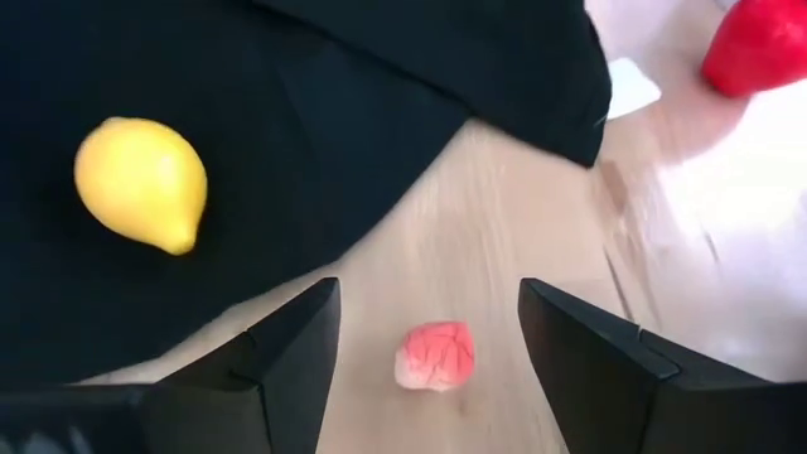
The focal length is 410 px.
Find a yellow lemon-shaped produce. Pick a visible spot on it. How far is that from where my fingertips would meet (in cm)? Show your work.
Where the fingertips would meet: at (440, 297), depth ≈ 10.9 cm
Yellow lemon-shaped produce: at (141, 178), depth ≈ 14.8 cm
Forward = object depth − fingertip depth = 14.8 − 10.9 = 3.9 cm
Right of the fingertips ≈ -10.4 cm
Down from the fingertips ≈ -3.6 cm
Distance = √(forward² + right² + down²) = √(3.9² + (-10.4)² + (-3.6)²) = 11.7 cm
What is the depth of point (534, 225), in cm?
19.4
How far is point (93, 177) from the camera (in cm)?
14.7
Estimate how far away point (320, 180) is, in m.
0.18
